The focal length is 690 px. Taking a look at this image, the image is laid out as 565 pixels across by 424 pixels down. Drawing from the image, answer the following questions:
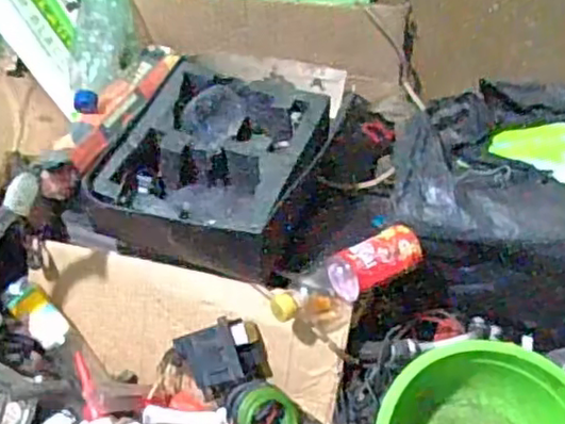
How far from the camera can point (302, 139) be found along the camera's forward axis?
822 mm

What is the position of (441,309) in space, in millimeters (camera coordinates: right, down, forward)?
(203, 125, 891)

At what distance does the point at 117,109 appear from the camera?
93.9 cm

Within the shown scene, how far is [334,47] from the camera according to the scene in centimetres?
104.5

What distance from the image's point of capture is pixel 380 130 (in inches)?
38.44

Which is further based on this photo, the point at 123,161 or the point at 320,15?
the point at 320,15

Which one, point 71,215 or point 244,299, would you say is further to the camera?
point 71,215

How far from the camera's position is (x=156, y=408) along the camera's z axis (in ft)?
2.58

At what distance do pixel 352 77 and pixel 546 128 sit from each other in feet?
0.95

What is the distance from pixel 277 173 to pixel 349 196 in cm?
15.6

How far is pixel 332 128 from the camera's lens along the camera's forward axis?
0.88 metres

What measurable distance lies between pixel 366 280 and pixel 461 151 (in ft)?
0.79

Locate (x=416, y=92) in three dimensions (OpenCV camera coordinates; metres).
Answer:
(0.196, -0.175, 1.015)

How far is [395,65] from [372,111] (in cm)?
7.3

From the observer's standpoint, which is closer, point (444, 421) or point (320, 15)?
point (444, 421)

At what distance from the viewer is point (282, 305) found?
0.72 m

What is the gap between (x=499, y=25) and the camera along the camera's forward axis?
0.96 m

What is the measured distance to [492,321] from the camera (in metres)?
0.88

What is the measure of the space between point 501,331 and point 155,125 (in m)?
0.50

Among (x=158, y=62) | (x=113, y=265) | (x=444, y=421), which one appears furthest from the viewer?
(x=158, y=62)

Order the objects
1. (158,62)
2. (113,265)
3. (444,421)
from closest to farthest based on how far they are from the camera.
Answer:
(444,421)
(113,265)
(158,62)

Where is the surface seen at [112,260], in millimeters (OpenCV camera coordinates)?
(-209, 59, 834)

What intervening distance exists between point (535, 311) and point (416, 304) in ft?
0.47
